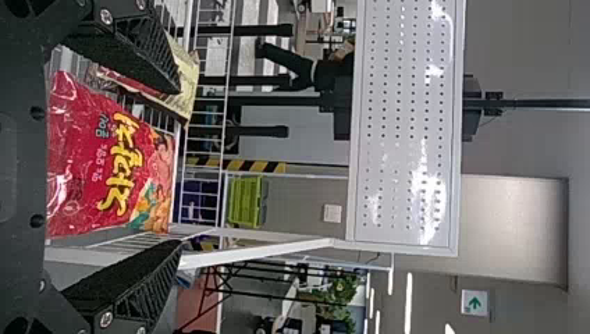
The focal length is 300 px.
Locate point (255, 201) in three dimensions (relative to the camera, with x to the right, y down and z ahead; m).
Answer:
(-0.291, 0.233, 1.994)

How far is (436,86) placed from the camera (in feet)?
1.829

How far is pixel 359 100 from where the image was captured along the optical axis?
0.565 m

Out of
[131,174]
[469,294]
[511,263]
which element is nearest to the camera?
[131,174]

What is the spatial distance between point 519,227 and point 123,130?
2411 mm

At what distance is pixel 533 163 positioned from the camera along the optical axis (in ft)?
7.640

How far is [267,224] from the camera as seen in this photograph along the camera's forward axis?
231.5cm

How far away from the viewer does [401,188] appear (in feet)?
1.751

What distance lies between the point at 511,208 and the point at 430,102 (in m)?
1.952

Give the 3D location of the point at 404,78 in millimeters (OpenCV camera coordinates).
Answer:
(196, -163, 563)

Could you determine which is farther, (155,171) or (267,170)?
(267,170)

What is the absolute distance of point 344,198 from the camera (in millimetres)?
2205

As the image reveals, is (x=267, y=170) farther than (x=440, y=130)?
Yes

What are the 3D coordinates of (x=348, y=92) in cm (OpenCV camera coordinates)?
(24.5, -36.6, 150.9)

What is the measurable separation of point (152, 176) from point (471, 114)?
1485 millimetres

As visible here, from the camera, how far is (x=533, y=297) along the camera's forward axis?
2.264 meters

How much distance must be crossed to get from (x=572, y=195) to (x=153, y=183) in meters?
2.504

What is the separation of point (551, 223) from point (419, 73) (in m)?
2.109

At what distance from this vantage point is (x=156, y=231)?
1.521 ft

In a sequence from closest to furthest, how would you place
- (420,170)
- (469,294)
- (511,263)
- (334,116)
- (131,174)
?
(131,174) < (420,170) < (334,116) < (511,263) < (469,294)

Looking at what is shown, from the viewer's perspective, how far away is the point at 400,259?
83.71 inches

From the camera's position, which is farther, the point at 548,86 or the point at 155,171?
the point at 548,86

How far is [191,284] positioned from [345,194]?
1.362m
